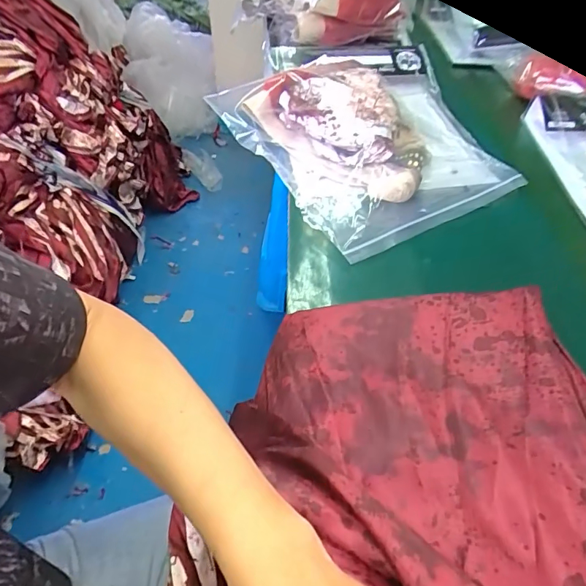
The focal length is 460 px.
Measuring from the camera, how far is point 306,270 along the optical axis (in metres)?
0.523

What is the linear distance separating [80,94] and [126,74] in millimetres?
1035

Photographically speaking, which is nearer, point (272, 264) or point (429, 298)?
point (429, 298)

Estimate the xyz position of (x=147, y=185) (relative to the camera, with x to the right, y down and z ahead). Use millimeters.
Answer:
(-541, -402, 1698)

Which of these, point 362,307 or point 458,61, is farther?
point 458,61

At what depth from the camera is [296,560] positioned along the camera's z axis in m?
0.243

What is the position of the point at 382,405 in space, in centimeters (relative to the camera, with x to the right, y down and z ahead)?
(7.7, 9.7, 39.2)

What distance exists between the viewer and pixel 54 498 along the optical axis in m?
1.068

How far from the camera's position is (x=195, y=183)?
201.9 cm

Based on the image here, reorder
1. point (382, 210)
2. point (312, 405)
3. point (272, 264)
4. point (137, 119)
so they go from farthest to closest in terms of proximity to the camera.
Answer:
1. point (137, 119)
2. point (272, 264)
3. point (382, 210)
4. point (312, 405)

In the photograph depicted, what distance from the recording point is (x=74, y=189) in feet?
4.665

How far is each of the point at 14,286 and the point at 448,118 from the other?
2.456 feet

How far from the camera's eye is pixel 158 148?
5.843 ft

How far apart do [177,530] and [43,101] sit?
1423 mm

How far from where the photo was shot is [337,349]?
0.431 metres

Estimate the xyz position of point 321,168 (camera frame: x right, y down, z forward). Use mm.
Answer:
(41, -182, 665)

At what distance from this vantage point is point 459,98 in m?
0.987

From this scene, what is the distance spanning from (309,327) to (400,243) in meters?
0.177

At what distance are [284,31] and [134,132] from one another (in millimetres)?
928

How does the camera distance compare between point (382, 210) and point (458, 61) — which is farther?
point (458, 61)

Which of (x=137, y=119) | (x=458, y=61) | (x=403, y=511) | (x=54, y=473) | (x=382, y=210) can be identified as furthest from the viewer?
(x=137, y=119)

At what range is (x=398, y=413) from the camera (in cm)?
38.7

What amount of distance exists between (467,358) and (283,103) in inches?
19.30
